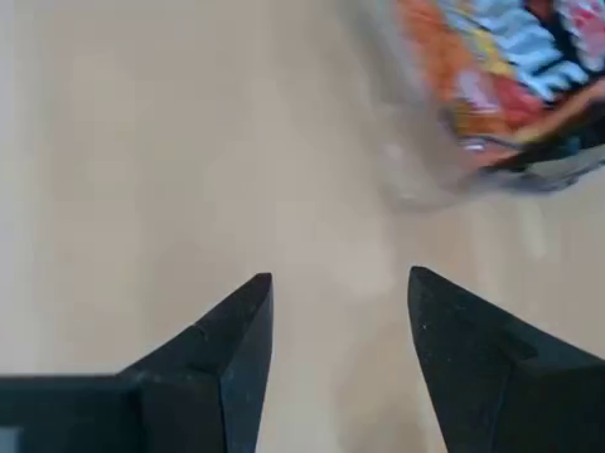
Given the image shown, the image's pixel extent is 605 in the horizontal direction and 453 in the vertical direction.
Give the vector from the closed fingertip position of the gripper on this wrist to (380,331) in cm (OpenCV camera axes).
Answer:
(3.3, 3.8, 11.2)

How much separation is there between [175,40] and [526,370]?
0.24m

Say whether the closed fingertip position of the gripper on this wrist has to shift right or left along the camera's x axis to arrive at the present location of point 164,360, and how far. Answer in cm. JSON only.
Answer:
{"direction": "left", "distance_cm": 3.0}

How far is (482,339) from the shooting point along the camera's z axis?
72mm

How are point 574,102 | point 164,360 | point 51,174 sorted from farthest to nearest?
point 51,174, point 574,102, point 164,360

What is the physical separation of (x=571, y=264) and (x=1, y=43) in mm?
345

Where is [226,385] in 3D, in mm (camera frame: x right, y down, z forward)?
(-11, 24, 61)

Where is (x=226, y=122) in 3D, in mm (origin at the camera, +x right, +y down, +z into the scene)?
(-43, -58, 229)

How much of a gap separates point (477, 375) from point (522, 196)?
0.640ft

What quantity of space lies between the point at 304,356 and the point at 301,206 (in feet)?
0.26

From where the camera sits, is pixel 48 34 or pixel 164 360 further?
pixel 48 34

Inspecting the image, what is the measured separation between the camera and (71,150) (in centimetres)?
22.1

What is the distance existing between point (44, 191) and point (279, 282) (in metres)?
0.14

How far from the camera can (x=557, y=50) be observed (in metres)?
0.19

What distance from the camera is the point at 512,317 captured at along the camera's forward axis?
0.259ft

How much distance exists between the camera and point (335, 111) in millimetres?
235

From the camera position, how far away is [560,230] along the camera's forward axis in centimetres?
23.7

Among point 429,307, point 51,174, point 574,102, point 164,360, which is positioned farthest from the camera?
point 51,174

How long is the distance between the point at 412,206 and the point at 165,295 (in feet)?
0.47

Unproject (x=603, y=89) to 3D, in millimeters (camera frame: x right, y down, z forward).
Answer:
(137, -62, 188)

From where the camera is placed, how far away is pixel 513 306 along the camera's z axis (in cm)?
22.9

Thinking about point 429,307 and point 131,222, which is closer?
point 429,307

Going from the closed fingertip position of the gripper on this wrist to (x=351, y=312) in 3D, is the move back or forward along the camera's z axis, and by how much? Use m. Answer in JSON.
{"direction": "forward", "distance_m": 0.112}

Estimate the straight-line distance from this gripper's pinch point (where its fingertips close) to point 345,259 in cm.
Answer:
11.6

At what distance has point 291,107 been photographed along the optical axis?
23.4 cm

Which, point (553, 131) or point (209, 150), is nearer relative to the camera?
point (553, 131)

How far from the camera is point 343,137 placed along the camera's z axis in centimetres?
23.4
